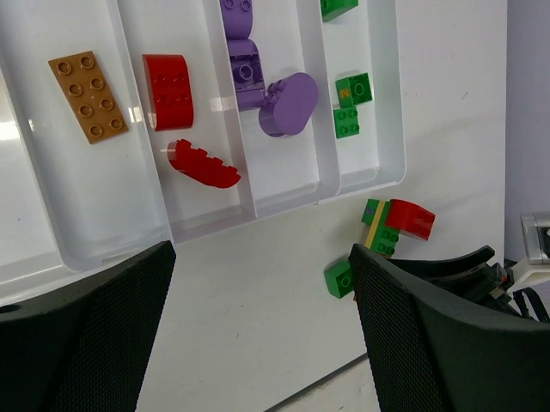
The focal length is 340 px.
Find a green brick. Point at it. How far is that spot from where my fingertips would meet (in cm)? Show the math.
Where the fingertips would meet: at (260, 248), depth ≈ 14.9 cm
Green brick: at (346, 119), depth ≈ 37.3 cm
Ahead = object depth - fingertip depth = 37.3 - 14.9 = 22.4 cm
Right of the fingertips ≈ 8.7 cm
Down from the fingertips ≈ -11.6 cm
Straight-line distance = √(ahead² + right² + down²) = √(22.4² + 8.7² + (-11.6)²) = 26.7 cm
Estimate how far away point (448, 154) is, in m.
0.504
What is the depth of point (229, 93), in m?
0.298
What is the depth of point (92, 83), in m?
0.255
